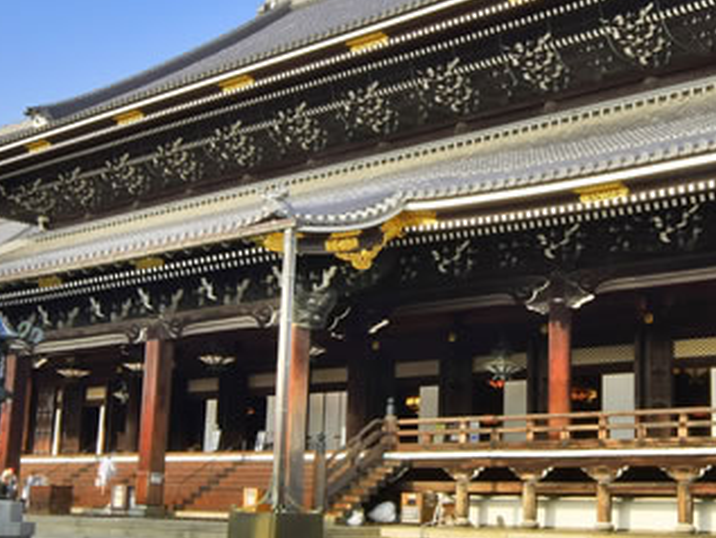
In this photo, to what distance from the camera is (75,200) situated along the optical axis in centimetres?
3369

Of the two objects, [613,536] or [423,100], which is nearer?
[613,536]

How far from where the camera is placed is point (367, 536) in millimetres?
19700

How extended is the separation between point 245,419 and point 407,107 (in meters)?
8.23

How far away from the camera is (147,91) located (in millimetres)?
28797

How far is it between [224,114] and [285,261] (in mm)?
9250

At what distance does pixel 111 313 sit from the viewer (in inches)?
1090

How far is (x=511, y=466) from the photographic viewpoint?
65.8 ft

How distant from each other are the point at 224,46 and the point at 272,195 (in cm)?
1655

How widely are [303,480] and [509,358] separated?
505 cm

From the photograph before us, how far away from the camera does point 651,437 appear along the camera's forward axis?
67.0 feet

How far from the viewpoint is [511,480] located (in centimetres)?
2065

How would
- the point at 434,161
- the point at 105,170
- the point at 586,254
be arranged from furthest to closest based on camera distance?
the point at 105,170, the point at 434,161, the point at 586,254

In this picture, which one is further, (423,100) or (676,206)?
(423,100)

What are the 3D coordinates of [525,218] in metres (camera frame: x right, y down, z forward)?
(2.59, -0.79, 19.43)

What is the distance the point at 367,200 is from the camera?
21.9 metres

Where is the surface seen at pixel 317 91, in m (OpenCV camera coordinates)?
(-0.84, -3.72, 26.42)

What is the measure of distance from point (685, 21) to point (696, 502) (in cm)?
798

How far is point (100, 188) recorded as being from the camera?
108 feet

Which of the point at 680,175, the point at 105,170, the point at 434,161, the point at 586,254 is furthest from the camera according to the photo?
the point at 105,170

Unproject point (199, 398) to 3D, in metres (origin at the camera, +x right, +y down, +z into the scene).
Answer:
(-3.61, 2.96, 29.92)

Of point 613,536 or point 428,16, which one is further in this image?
point 428,16

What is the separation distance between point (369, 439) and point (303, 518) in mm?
4710
